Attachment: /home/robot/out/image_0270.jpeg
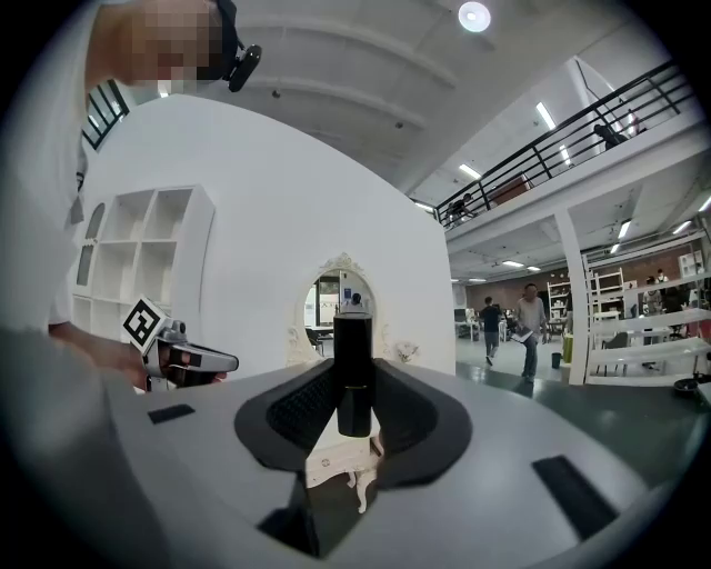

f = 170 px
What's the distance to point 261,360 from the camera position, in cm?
81.8 centimeters

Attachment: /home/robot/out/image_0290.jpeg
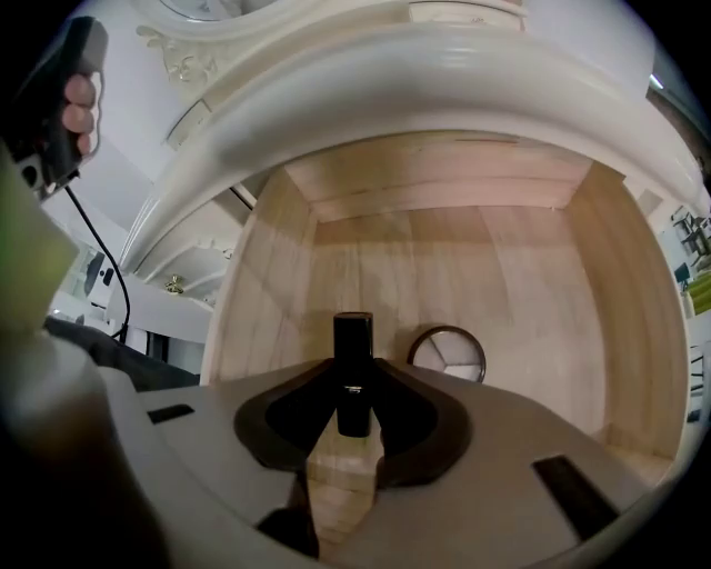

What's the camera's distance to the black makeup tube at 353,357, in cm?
9.8 centimeters

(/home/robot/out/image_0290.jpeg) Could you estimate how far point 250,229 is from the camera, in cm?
12.0 centimeters

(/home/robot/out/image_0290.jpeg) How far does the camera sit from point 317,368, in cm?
9.3 centimeters

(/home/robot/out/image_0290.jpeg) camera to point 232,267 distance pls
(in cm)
10.7 centimeters

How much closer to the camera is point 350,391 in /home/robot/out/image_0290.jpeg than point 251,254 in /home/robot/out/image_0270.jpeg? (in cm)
79.5 centimeters

